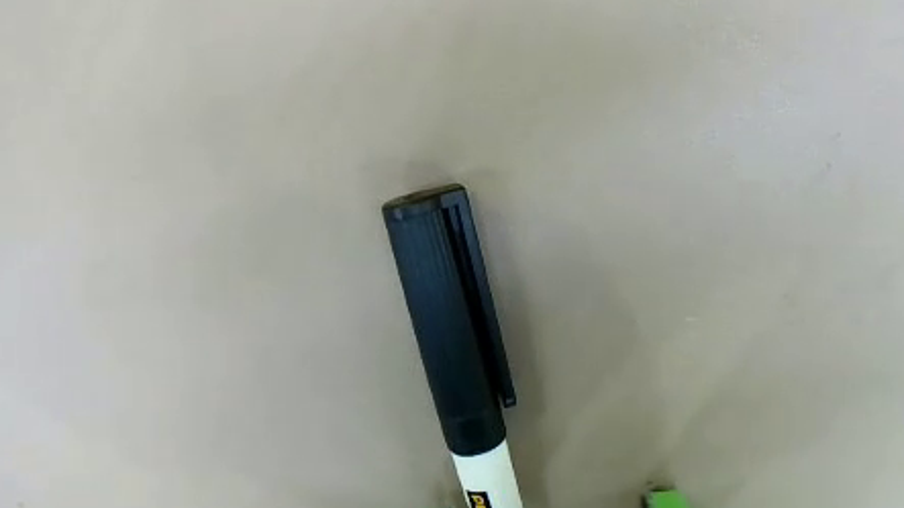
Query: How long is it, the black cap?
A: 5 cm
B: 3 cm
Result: A
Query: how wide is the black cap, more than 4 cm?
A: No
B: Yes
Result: A
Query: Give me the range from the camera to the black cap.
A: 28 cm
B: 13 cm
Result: B
